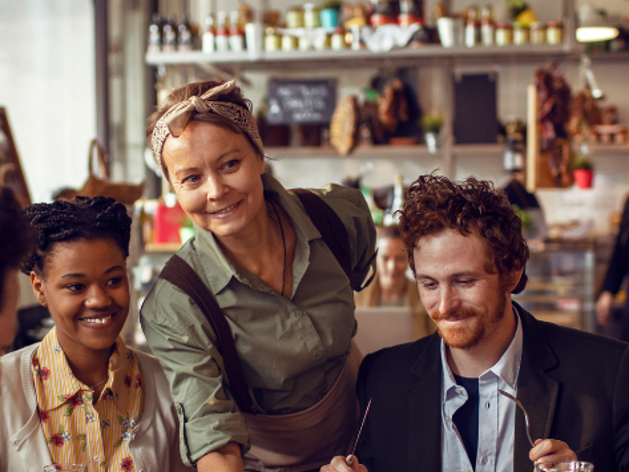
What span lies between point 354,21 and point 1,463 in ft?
15.8

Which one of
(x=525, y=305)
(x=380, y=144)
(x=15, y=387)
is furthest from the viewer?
(x=380, y=144)

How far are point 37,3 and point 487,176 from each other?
351cm

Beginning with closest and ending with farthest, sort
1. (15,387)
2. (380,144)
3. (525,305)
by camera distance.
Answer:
(15,387) < (525,305) < (380,144)

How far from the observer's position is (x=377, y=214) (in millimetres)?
6720

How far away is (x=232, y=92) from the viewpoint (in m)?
2.21

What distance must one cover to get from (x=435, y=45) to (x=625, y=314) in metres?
2.06

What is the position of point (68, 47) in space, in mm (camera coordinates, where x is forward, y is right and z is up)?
(7070, -1777, 1362)

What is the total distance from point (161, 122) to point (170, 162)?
0.09 metres

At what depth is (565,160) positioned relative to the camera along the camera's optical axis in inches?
232

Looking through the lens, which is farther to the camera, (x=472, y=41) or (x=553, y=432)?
(x=472, y=41)

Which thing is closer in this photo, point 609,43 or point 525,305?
point 525,305

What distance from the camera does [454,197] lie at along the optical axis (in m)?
2.14

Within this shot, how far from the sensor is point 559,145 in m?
5.86

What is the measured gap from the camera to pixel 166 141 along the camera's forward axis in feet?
7.00

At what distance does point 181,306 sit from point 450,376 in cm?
62

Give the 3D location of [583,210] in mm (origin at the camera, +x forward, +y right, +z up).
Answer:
(7822, 2099, 194)

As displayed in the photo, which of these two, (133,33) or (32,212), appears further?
(133,33)

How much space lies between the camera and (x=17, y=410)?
6.50 ft

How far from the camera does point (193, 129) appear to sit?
2098mm

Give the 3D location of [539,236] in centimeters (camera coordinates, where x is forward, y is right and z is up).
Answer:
(659, 148, 0)

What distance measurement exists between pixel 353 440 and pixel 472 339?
18.2 inches

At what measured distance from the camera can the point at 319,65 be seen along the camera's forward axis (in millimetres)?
7610
